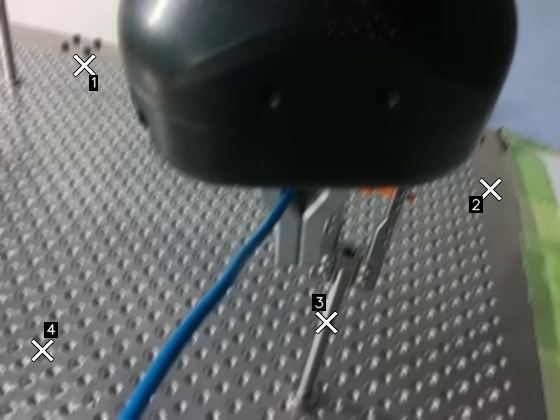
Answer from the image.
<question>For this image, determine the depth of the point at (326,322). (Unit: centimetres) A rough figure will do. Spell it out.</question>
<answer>Twenty-eight centimetres.</answer>
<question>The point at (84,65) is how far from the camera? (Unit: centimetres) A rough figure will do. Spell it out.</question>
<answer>Sixty-five centimetres.</answer>
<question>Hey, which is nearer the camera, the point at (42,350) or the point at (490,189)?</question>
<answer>The point at (42,350).</answer>
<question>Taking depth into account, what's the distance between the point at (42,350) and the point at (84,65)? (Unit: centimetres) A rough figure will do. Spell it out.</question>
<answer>Forty-three centimetres.</answer>
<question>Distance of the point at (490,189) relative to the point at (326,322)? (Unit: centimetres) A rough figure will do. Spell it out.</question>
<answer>Thirty-five centimetres.</answer>
